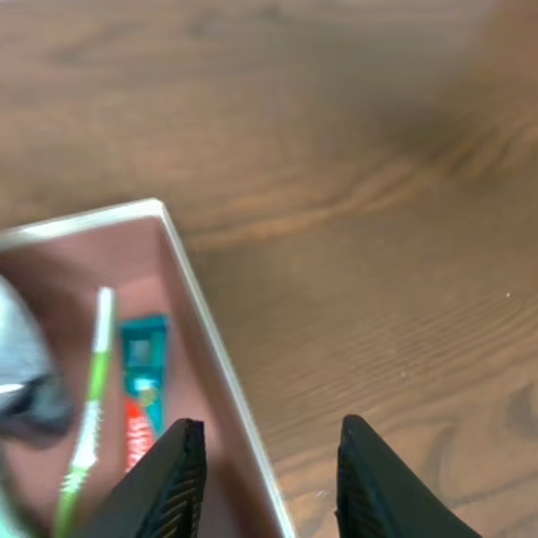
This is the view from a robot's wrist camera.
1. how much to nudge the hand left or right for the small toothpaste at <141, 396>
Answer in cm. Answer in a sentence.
The side-to-side move that centers the gripper on the small toothpaste at <141, 396> is 7.3 cm to the left.
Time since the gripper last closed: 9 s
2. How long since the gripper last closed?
9 seconds
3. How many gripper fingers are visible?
There are two gripper fingers visible.
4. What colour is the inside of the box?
Dull pink
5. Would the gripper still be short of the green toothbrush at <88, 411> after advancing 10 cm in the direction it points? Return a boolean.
True
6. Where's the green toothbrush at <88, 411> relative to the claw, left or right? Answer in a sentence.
From the hand's current position, the green toothbrush at <88, 411> is to the left.
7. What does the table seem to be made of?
The table seems to be made of wood.
